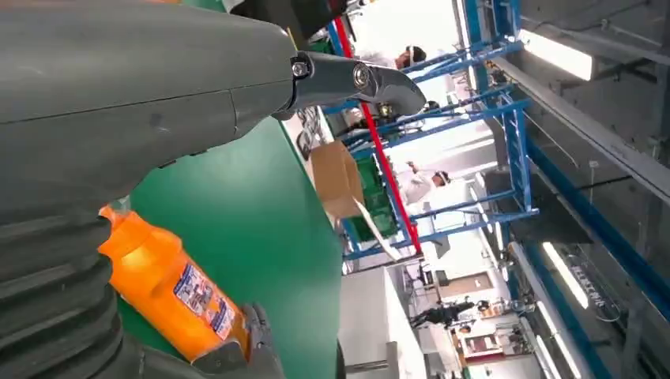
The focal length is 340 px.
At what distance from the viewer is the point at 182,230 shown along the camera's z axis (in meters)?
0.46

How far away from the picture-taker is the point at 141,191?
0.41 m

